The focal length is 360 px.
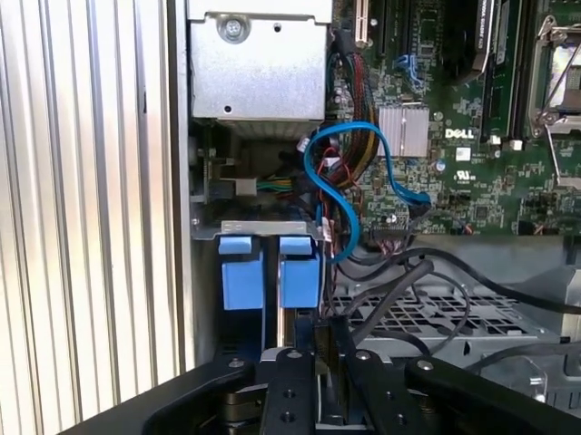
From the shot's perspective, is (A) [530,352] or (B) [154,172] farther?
(B) [154,172]

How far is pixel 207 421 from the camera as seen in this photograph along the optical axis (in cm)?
9.5

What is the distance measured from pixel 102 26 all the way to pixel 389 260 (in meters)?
0.328

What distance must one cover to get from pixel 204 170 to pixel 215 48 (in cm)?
6.2

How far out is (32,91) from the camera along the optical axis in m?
0.316

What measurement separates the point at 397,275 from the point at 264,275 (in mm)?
192

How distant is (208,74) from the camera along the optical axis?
0.164m

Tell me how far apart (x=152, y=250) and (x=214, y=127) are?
0.186 m

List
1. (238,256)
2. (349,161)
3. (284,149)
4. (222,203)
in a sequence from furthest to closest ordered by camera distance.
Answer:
(284,149)
(349,161)
(222,203)
(238,256)

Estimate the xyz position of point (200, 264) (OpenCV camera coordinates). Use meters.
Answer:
(-0.048, 0.022, 0.191)

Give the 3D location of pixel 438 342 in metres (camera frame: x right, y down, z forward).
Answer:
(0.110, 0.089, 0.265)

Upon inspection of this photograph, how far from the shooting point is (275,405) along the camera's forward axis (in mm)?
80

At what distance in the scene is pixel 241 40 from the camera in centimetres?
16.4

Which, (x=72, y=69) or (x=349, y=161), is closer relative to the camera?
(x=349, y=161)

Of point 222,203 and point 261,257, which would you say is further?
point 222,203

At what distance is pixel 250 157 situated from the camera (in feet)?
1.032

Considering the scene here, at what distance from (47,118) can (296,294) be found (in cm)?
28.7

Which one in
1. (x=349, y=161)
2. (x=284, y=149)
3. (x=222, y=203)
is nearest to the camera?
(x=222, y=203)

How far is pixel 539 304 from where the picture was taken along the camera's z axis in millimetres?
279

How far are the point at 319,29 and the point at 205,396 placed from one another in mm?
156

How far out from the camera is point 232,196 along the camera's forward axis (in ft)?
0.671

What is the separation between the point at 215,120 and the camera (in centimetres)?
17.6

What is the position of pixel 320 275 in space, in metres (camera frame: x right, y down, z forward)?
(0.016, 0.029, 0.197)
